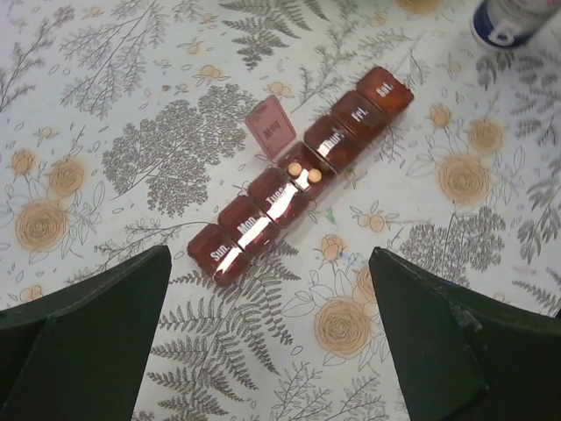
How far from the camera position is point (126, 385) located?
109mm

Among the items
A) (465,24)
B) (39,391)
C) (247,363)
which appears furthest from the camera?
(465,24)

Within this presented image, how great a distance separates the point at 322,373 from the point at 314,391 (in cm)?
1.3

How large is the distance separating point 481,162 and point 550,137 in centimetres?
6.2

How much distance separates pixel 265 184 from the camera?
24.0cm

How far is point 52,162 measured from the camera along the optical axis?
269 mm

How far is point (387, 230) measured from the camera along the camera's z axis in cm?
25.6

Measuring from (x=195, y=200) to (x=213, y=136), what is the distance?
5.3 centimetres

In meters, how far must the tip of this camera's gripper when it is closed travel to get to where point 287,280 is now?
0.105

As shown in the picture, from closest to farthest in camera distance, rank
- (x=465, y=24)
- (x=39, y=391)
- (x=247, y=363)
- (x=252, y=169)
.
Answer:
(x=39, y=391)
(x=247, y=363)
(x=252, y=169)
(x=465, y=24)

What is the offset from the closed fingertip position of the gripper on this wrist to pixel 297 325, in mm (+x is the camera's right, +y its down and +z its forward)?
(18, 61, 93)

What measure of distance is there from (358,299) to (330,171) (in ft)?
0.308

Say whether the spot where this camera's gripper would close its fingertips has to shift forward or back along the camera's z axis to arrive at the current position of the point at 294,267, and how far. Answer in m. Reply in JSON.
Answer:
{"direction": "forward", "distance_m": 0.102}

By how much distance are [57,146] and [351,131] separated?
0.230 m

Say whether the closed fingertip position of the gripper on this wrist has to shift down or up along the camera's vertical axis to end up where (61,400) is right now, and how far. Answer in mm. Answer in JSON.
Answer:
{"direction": "down", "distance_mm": 24}

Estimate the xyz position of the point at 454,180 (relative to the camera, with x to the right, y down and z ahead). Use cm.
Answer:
(14.0, -2.6, 26.4)

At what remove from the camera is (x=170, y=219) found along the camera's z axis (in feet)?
0.849

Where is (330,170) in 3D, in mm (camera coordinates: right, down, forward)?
(40, -31, 246)

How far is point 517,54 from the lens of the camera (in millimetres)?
285

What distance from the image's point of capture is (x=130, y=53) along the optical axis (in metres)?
0.288

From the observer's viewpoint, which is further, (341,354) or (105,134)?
(105,134)

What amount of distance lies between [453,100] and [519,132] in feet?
0.188

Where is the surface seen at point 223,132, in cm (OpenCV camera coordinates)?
(-3.9, -6.4, 27.2)

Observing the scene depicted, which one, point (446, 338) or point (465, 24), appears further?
point (465, 24)

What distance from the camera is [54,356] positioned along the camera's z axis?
7.4 centimetres

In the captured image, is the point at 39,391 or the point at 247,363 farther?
the point at 247,363

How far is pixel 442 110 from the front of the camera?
275 millimetres
